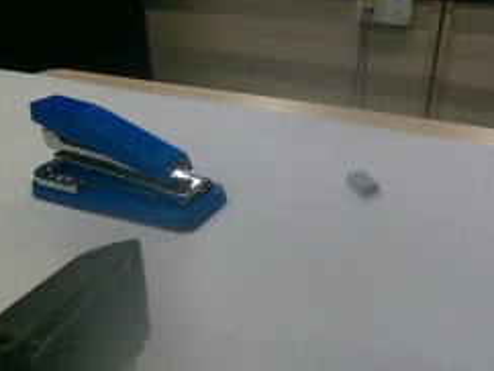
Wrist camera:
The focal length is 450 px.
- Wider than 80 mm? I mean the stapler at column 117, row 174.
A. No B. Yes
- A
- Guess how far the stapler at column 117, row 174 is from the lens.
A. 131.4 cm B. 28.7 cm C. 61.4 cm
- B
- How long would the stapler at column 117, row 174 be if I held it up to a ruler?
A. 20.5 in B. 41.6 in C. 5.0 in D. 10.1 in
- C
